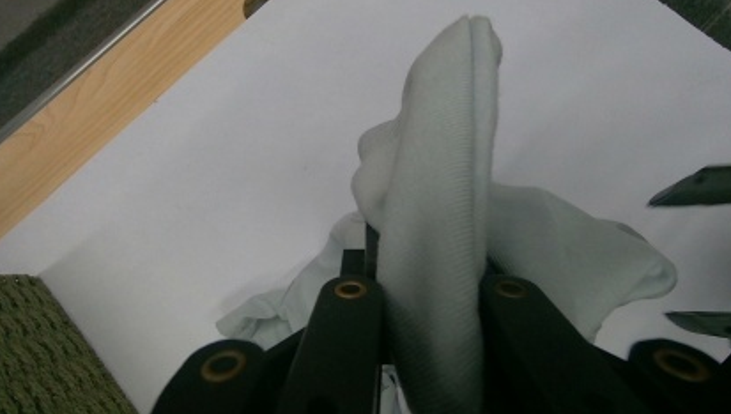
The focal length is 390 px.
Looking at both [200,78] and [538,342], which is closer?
[538,342]

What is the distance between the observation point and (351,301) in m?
0.07

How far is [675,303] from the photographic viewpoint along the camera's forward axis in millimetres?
300

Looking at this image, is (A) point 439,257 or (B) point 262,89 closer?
(A) point 439,257

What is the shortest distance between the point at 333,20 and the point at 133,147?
0.22m

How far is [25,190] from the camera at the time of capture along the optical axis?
0.37 m

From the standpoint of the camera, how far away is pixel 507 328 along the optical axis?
6.5cm

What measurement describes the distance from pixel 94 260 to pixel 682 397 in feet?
1.33

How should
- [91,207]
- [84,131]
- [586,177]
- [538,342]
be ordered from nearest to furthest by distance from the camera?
[538,342]
[586,177]
[91,207]
[84,131]

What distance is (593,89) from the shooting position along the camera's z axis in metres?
0.34

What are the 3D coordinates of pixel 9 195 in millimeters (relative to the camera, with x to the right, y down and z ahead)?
(-340, -11, 366)

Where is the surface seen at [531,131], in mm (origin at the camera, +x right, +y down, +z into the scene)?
(144, -65, 332)

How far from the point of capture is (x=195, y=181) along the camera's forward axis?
0.35 m

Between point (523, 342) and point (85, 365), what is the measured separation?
36.9 centimetres

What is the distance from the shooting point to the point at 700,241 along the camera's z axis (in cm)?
30.7

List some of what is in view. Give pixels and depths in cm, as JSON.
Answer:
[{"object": "cloth", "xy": [443, 207], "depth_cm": 8.2}]

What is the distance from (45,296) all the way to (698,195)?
1.494 feet

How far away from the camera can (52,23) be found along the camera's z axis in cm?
116.1
